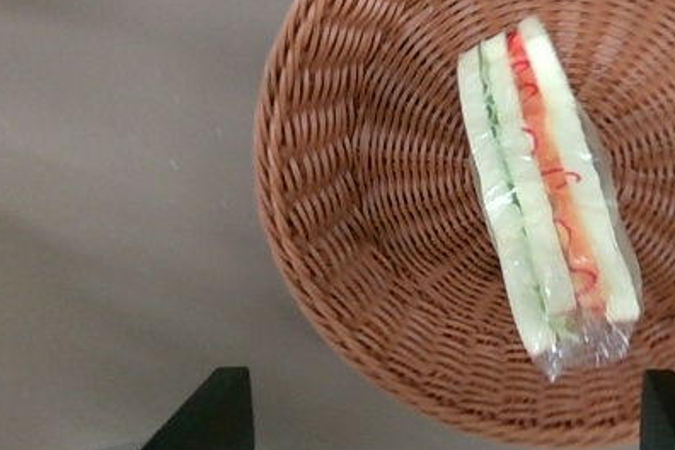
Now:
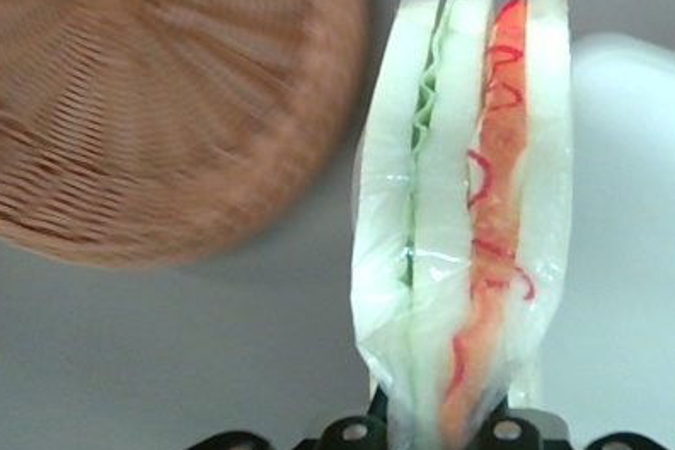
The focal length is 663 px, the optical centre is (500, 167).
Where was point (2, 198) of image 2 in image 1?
[437, 378]
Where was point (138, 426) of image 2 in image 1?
out of view
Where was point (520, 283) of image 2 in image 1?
moved
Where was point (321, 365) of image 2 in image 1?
out of view
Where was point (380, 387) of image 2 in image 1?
on the gripper
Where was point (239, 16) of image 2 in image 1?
out of view
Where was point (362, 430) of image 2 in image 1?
on the gripper
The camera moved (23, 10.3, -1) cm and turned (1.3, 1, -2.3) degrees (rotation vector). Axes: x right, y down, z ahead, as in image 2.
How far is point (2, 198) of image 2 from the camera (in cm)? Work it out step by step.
Same point in image 1: (437, 378)
Lens distortion: small
With the camera's turn undone = (437, 378) rotated by (-1.3, -1, 2.3) degrees = (416, 392)
Disparity in x = 416 - 2 = 414 px
Pixels from centre = 416 - 500 = -84 px
Depth = (focal length · move right - pixels from centre · move ahead) / disparity = (663 · 23 - (-84) · (-1)) / 414 = (15249 - 84) / 414 = 15165 / 414 = 36.6 cm
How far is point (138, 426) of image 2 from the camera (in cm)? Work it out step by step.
Same point in image 1: out of view, so can't triangulate
Estimated depth ≈ 44.5 cm
